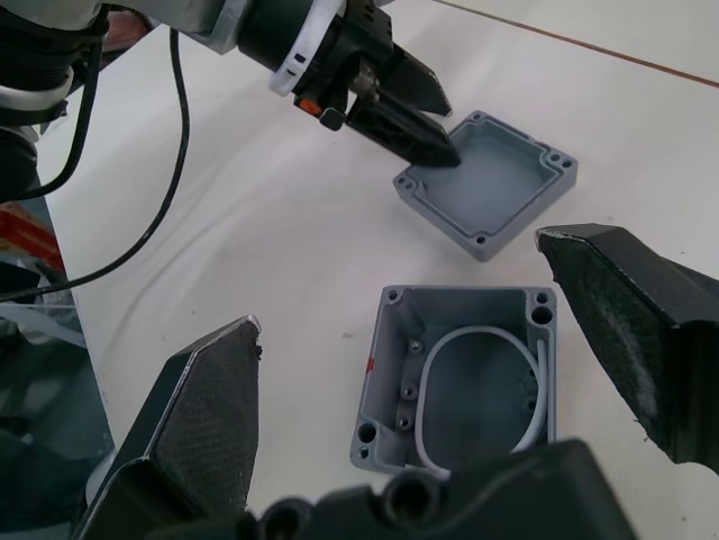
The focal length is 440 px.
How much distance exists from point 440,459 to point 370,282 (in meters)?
0.100

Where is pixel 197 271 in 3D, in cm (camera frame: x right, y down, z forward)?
(-10.6, 0.3, 28.8)

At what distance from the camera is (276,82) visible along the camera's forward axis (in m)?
0.224

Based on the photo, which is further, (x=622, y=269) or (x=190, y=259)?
(x=190, y=259)

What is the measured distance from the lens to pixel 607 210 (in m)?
0.240

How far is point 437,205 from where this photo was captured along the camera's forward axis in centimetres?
25.8

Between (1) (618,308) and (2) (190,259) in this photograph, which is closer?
(1) (618,308)

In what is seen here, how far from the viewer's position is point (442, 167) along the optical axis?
0.888 feet

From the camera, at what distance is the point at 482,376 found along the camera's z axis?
191 millimetres

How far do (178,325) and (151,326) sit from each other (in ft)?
0.073

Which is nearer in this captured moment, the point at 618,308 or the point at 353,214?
the point at 618,308

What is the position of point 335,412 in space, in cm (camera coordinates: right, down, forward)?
(-1.1, 6.8, 20.5)

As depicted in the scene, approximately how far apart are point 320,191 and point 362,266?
68 millimetres

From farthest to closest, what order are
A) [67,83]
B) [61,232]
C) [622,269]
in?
[61,232]
[67,83]
[622,269]

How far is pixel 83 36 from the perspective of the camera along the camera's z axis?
21.9cm

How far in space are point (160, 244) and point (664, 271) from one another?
12.69 inches

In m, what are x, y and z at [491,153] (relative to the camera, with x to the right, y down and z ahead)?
(0.082, -0.070, 0.271)

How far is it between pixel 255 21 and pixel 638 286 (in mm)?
203

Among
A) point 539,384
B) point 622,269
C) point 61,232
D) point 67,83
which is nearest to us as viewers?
point 622,269

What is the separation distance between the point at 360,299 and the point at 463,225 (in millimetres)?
72

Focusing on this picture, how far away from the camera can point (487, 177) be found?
0.858ft

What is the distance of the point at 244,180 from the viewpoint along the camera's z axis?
321mm

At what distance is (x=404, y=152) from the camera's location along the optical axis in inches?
10.35
